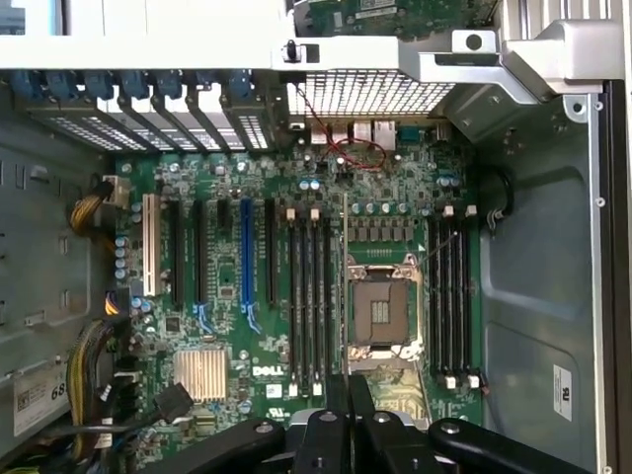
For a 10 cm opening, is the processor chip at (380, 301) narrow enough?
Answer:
Yes
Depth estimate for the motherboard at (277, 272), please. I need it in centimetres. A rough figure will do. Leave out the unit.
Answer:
34
